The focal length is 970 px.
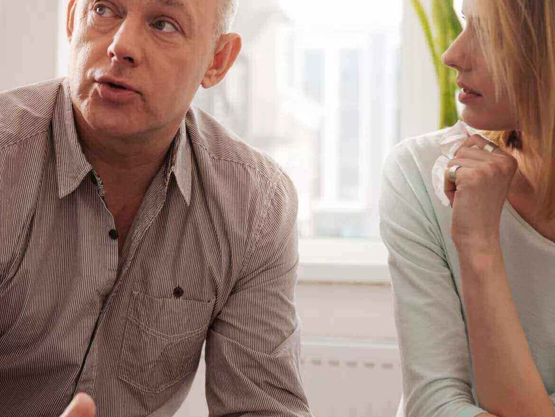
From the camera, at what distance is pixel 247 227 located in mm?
1639

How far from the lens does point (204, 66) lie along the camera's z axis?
1.67 metres

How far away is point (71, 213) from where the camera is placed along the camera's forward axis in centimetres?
154

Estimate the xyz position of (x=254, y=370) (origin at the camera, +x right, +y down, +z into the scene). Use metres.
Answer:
(-0.04, 0.26, 1.61)

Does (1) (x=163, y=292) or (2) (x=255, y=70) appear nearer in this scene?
(1) (x=163, y=292)

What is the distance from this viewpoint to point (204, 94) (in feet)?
9.78

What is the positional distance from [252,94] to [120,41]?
4.82 feet

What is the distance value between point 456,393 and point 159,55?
689 millimetres

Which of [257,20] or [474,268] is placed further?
[257,20]

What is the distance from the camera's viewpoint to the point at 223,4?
171cm

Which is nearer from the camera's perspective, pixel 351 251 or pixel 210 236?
pixel 210 236

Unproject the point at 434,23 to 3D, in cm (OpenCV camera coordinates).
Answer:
(43, -51, 270)

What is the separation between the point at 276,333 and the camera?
5.37ft

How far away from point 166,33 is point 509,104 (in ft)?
1.84

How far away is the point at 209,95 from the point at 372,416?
1091 mm

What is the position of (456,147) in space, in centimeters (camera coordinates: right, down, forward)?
(29, -10, 163)

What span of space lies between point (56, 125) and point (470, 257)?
69cm

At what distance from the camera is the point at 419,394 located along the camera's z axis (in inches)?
57.5

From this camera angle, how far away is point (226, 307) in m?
1.64

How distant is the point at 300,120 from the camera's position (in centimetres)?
300

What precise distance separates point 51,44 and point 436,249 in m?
1.35
